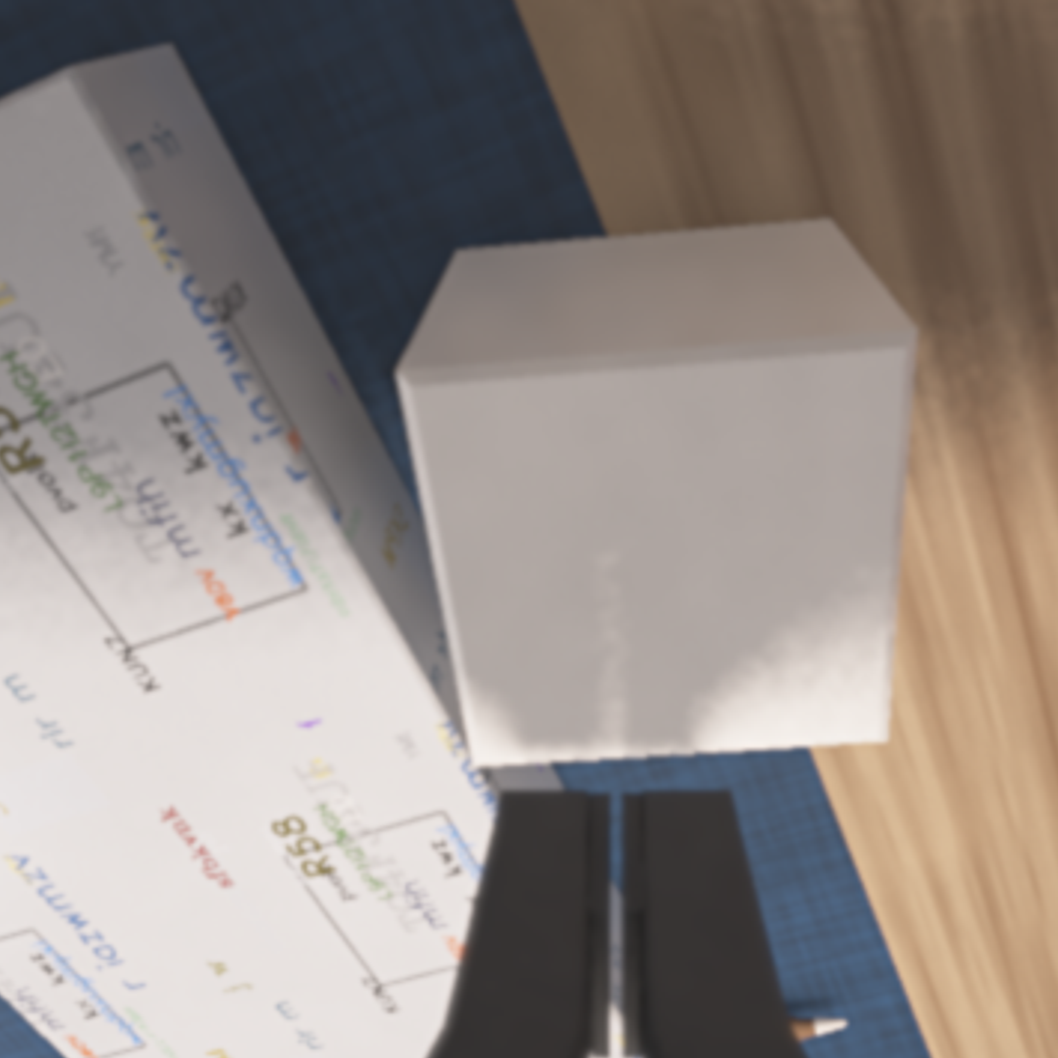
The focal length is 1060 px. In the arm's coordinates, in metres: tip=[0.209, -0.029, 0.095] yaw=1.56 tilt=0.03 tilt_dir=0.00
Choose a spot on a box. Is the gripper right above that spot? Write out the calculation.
Box: at (87, 606)
Spot straight below the gripper: (615, 715)
Gap right in the image ≈ -0.078 m
Gap up in the image ≈ 0.002 m
Image right, in the arm's axes = (cos(yaw), sin(yaw)) = (cos(1.56), sin(1.56)) = (0.011, 1.000)
Image up, in the arm's axes = (-sin(yaw), cos(yaw)) = (-1.000, 0.011)
Move = gap right × image right + gap up × image up = -0.078 × (0.011, 1.000) + 0.002 × (-1.000, 0.011) = (-0.003, -0.078) m
New position = tip + move = (0.209, -0.029) + (-0.003, -0.078) = (0.206, -0.107) m
Distance to move = √((-0.003)² + (-0.078)²) = 0.078 m
Lined up (within 0.02 m)? 0.078 ≥ 0.02, so no
